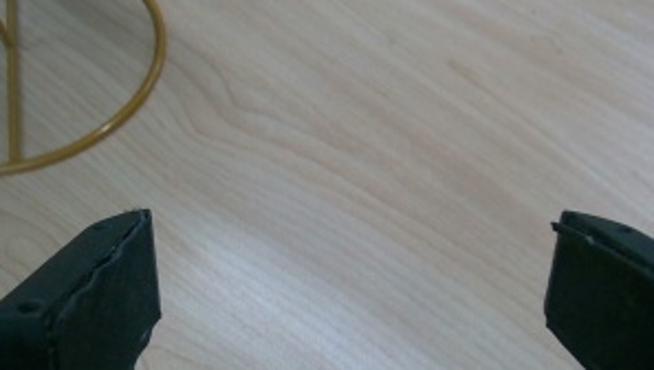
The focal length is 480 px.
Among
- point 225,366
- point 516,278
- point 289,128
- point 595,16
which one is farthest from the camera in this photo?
point 595,16

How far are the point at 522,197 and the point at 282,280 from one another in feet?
0.430

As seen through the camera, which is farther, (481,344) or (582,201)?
(582,201)

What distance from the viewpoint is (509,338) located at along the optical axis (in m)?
0.212

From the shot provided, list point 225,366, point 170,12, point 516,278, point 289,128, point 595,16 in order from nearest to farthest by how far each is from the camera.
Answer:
point 225,366
point 516,278
point 289,128
point 170,12
point 595,16

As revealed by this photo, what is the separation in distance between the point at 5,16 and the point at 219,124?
0.455ft

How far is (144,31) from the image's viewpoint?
269mm

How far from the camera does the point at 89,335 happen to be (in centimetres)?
6.7

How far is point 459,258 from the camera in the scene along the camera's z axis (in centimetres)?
22.8

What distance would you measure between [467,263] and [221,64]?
166 mm

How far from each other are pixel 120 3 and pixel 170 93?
0.074 m

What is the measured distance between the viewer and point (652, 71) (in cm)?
30.6

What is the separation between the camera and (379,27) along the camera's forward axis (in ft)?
0.966

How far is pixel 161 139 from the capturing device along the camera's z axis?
0.777ft

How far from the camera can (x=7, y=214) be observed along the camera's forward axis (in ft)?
0.682

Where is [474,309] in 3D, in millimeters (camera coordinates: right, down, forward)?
(66, 56, 217)

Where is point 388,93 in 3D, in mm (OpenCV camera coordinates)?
(34, -51, 270)

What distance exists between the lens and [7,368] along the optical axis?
59 mm

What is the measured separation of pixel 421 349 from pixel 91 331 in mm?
164

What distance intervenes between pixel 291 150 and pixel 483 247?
0.105 metres

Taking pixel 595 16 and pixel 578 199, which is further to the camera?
pixel 595 16

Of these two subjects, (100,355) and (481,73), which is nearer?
(100,355)

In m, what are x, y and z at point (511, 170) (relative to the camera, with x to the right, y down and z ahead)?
(0.097, -0.007, 0.256)
